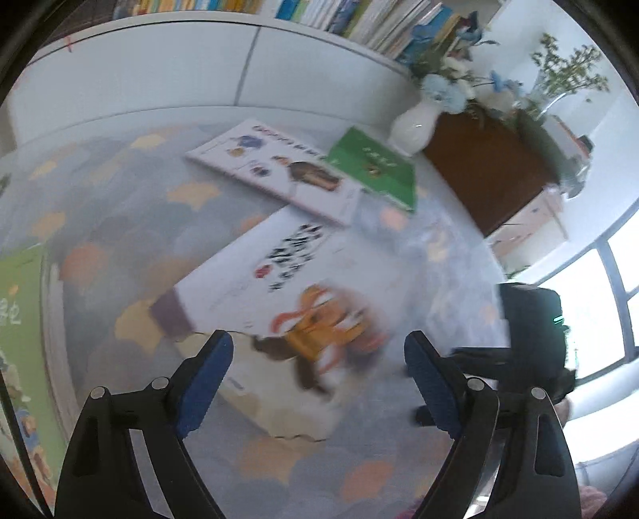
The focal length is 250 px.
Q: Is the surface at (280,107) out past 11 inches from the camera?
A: Yes.
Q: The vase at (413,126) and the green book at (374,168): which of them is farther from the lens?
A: vase
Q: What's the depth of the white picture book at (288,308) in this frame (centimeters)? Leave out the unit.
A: 21.3
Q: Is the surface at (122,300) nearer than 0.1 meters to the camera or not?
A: No.
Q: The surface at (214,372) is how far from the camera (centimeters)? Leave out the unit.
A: 8.6
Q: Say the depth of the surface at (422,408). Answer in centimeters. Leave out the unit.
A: 20.5
